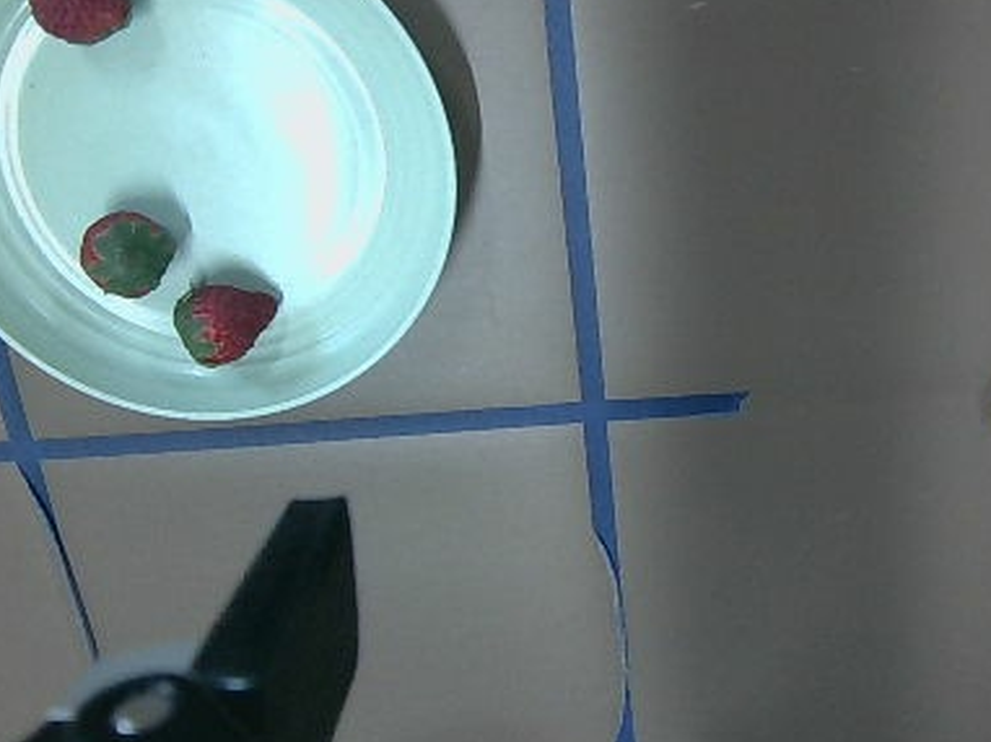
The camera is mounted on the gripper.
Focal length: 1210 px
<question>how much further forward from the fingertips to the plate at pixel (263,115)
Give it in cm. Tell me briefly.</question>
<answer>I'd say 29.5 centimetres.</answer>
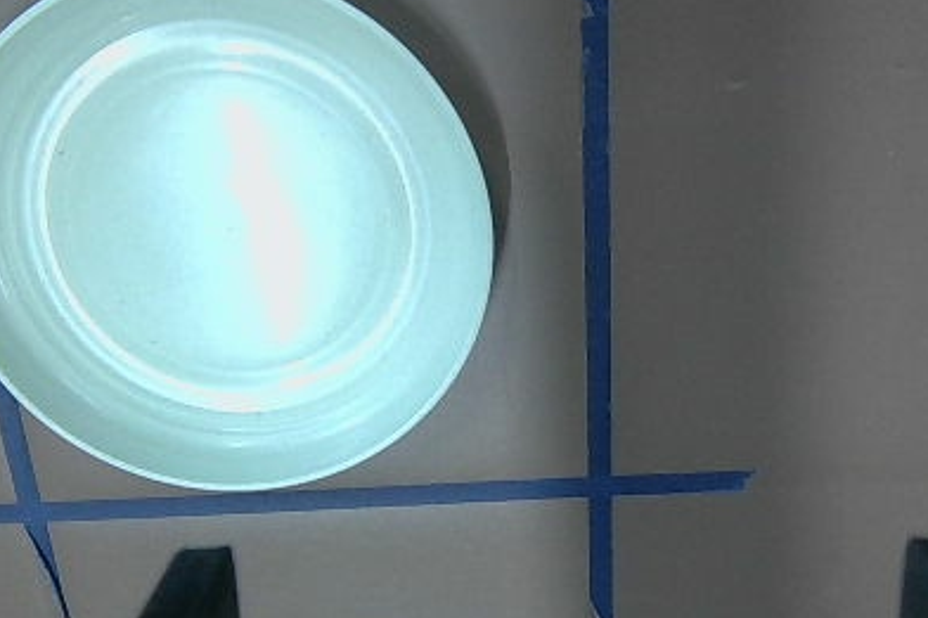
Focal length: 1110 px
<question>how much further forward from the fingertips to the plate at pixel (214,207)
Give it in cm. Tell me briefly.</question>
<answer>I'd say 25.5 centimetres.</answer>
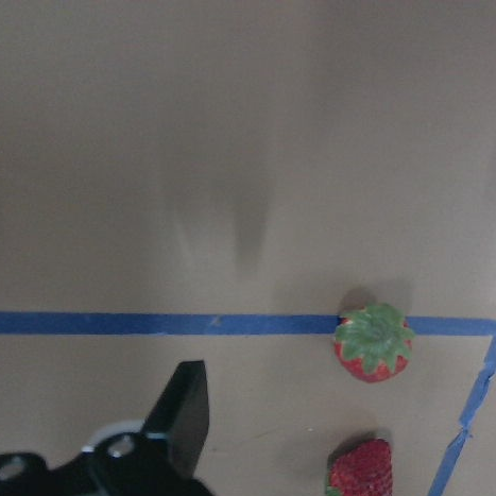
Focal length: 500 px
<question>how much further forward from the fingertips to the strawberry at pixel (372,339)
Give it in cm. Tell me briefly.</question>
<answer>I'd say 3.2 centimetres.</answer>
